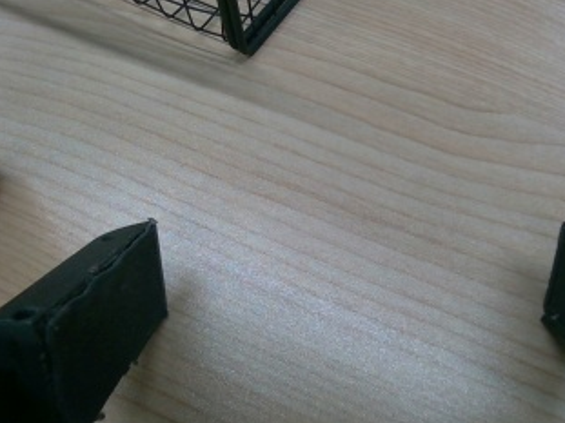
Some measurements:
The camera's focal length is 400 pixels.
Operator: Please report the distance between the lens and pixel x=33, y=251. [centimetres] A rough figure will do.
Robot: approx. 11 cm
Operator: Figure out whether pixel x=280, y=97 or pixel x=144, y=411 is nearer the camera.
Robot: pixel x=144, y=411
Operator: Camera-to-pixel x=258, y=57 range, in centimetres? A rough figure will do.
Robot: approx. 14 cm
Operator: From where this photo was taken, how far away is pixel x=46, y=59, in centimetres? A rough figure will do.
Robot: approx. 14 cm
